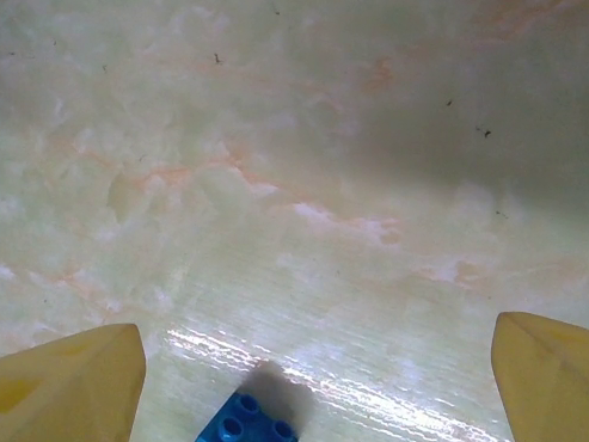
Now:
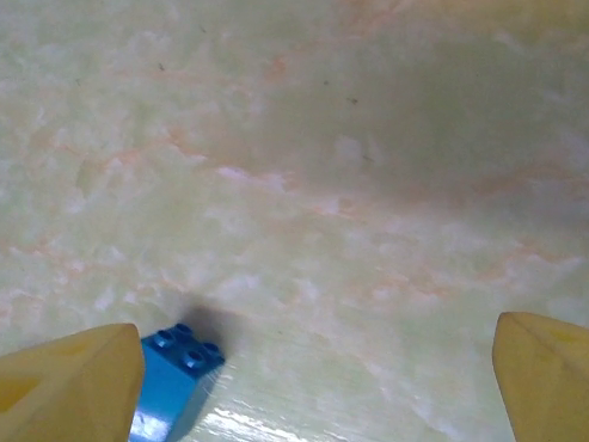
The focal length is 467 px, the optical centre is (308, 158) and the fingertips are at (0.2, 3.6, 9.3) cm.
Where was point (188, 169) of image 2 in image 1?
[253, 200]
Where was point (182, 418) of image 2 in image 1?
out of view
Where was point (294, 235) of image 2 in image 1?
[393, 302]
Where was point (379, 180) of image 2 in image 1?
[513, 245]
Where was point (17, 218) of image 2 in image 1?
[35, 237]
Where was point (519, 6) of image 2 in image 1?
out of view
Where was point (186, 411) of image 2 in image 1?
out of view
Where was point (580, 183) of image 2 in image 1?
out of view
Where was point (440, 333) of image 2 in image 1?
out of view
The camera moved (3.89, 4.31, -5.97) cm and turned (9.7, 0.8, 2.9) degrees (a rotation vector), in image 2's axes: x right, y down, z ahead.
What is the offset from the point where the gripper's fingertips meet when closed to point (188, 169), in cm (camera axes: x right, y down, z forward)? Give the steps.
In image 1: (253, 200)
Lens distortion: small
Without the rotation = (253, 200) rotated by (-9.7, -0.8, -2.9) degrees = (249, 285)
Shift in y = 285 - 169 = 116 px
Pixels from centre = 285 - 158 = 127 px
Depth = (focal length * move down - pixels from centre * move ahead) / shift = (467 * 4.31 - 127 * (-5.97)) / 116 = (2012.77 - (-758.19)) / 116 = 2770.96 / 116 = 23.9 cm
Right of the camera = (x - centre x) * depth / focal length = (188 - 308) * 23.9 / 467 = -6.1 cm
Down from the camera = (y - centre y) * depth / focal length = (169 - 158) * 23.9 / 467 = 0.6 cm
From the fingertips = (right, down, depth) - fingertips = (-6.1, 0.6, 23.9) - (0.2, 3.6, 9.3) = (-6.3, -3.0, 14.6) cm
If I closed now, would that point be between the fingertips? no
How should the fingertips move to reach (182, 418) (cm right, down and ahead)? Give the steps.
In image 1: out of view, so can't triangulate
Estimated depth ~ 19.2 cm
Right of the camera = (x - centre x) * depth / focal length = (182 - 308) * 19.2 / 467 = -5.2 cm
Down from the camera = (y - centre y) * depth / focal length = (418 - 158) * 19.2 / 467 = 10.7 cm
From the fingertips = (right, down, depth) - fingertips = (-5.2, 10.7, 19.2) - (0.2, 3.6, 9.3) = (-5.4, 7.1, 9.9) cm
If I closed now, would that point be between the fingertips? no
